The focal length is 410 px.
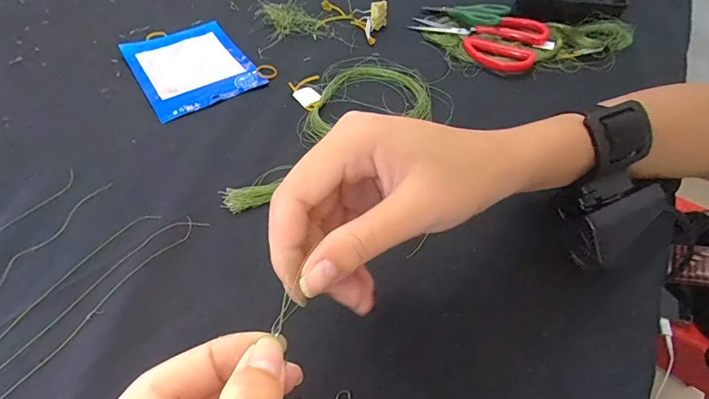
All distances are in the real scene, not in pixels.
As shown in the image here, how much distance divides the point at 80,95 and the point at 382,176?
0.332 meters

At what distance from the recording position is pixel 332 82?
37.0 cm

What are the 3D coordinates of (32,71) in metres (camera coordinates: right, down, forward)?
(-0.307, -0.123, 0.401)

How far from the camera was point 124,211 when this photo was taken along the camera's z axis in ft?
0.926

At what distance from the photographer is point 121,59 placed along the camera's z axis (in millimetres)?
407

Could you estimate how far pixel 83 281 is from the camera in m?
0.249

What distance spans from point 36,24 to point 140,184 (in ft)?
1.037

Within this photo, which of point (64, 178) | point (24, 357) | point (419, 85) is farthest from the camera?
point (419, 85)

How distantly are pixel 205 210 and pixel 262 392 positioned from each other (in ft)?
0.621

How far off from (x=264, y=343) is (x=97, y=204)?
0.219 m

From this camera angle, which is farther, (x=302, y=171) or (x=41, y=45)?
(x=41, y=45)

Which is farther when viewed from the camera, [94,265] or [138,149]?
[138,149]

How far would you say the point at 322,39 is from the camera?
43.2cm

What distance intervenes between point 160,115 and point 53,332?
19.1cm

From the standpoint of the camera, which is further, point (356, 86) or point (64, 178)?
point (356, 86)

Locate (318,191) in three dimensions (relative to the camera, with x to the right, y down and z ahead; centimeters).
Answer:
(-1.4, -0.3, 16.5)

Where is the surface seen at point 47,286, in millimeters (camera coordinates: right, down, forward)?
(-182, 52, 248)

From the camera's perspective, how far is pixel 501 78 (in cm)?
37.8

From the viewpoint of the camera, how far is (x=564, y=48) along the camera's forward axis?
0.398 metres

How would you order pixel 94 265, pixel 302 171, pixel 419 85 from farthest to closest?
1. pixel 419 85
2. pixel 94 265
3. pixel 302 171

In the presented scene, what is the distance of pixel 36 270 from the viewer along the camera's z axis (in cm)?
25.4

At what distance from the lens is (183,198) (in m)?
0.288
